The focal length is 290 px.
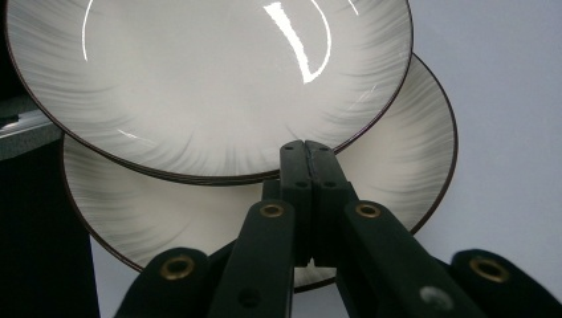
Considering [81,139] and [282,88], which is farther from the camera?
[282,88]

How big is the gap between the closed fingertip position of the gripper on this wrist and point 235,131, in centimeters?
6.6

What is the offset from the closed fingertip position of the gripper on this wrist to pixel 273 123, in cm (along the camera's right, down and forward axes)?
(-1.3, -2.7, 5.5)

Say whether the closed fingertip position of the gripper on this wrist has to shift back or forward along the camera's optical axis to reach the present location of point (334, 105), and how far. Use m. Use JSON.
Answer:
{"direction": "forward", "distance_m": 0.058}

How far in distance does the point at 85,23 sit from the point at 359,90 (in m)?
0.160

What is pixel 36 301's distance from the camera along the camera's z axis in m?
0.118

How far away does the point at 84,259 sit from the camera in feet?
0.418

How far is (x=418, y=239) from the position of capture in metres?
0.132

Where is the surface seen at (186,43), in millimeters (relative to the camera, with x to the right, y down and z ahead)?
(-60, -74, 183)

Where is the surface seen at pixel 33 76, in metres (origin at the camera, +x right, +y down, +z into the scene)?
(-0.106, -0.036, 0.123)

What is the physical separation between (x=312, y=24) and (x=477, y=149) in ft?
0.417

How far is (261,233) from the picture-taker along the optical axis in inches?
2.50

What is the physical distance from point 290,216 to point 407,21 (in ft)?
0.478

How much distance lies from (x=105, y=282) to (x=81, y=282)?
0.037ft

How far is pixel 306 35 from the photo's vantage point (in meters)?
0.192

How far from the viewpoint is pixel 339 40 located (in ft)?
0.604

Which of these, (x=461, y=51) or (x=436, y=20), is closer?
(x=461, y=51)

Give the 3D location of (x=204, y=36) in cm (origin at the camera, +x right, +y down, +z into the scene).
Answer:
(-4.9, -7.9, 18.6)

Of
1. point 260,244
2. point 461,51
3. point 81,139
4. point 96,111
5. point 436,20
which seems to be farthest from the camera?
point 436,20

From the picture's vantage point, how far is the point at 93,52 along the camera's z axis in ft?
0.526

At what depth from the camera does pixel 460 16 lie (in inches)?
9.77

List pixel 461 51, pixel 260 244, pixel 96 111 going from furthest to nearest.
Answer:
1. pixel 461 51
2. pixel 96 111
3. pixel 260 244

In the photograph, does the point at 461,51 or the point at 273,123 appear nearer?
the point at 273,123

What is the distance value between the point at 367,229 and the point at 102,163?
0.379ft

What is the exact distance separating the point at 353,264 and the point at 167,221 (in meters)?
0.080

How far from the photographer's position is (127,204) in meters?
0.115

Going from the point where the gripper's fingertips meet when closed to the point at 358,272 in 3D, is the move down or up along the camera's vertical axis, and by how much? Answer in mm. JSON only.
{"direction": "down", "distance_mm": 20}
